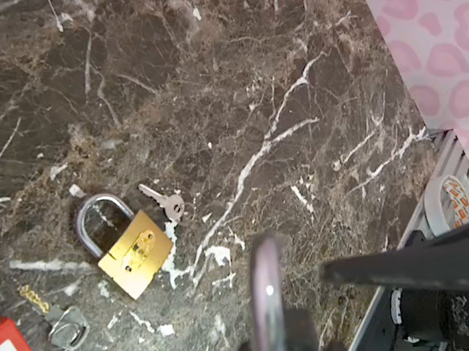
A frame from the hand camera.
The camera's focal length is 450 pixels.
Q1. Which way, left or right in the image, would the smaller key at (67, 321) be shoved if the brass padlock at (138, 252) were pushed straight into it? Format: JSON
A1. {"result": "left"}

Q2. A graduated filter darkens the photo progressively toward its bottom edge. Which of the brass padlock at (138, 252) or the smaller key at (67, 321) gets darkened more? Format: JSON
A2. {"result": "the smaller key"}

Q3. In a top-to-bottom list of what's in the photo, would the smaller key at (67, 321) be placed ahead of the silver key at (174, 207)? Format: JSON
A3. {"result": "no"}

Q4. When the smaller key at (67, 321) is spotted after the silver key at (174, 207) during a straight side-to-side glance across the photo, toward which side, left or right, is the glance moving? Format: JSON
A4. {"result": "left"}

